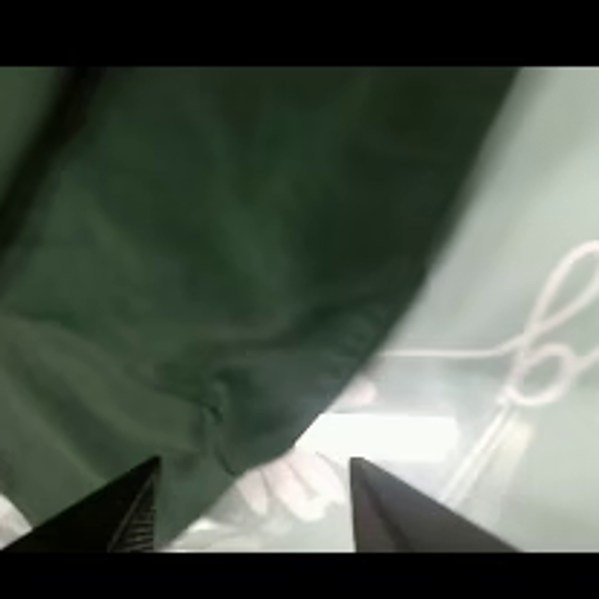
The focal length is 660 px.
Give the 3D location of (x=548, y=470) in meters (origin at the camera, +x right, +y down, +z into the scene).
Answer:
(0.061, 0.042, 0.166)

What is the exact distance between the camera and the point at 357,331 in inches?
7.13

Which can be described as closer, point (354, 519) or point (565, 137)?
point (565, 137)

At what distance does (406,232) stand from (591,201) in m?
0.040

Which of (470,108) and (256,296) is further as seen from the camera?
(256,296)

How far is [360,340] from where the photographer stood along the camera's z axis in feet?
0.597

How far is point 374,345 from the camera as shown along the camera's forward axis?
18.1 cm

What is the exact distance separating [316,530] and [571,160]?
156mm

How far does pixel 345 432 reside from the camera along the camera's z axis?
0.202 metres

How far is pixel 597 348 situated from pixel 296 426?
0.096 m

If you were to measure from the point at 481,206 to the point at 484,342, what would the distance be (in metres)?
0.034

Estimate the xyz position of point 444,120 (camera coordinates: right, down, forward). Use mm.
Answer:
(30, -37, 143)

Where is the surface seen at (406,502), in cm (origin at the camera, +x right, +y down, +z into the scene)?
(2.6, 4.9, 15.8)

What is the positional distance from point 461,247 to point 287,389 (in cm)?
7.5

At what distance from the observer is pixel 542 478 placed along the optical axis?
0.554ft

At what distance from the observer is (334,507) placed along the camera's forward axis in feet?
0.730

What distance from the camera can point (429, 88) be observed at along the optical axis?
141 millimetres

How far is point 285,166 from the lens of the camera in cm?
17.0

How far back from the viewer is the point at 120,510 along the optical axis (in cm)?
14.8

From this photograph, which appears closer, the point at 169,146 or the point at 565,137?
the point at 565,137
